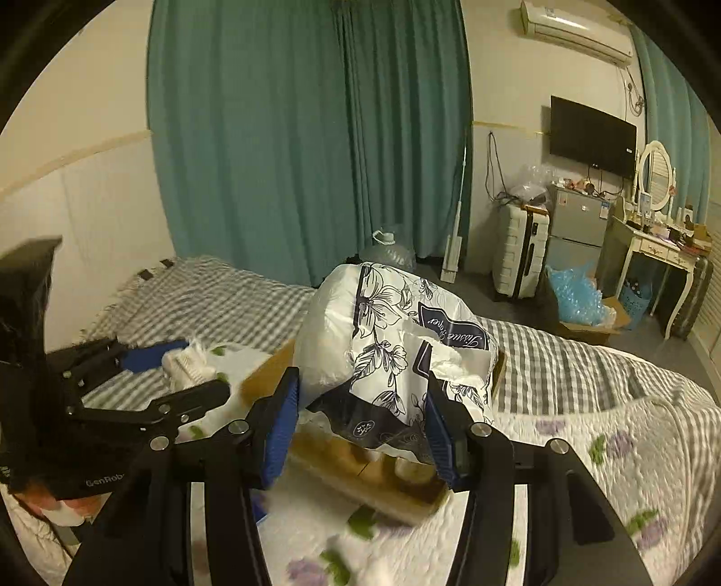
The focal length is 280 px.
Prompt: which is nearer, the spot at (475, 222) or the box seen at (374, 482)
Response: the box seen at (374, 482)

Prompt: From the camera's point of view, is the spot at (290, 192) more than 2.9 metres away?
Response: nope

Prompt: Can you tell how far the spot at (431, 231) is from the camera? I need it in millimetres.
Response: 2076 millimetres

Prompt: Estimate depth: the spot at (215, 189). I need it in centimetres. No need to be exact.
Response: 95 centimetres

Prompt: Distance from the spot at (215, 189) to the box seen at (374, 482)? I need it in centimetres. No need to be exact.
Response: 115 centimetres

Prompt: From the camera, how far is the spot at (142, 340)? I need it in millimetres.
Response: 421 millimetres

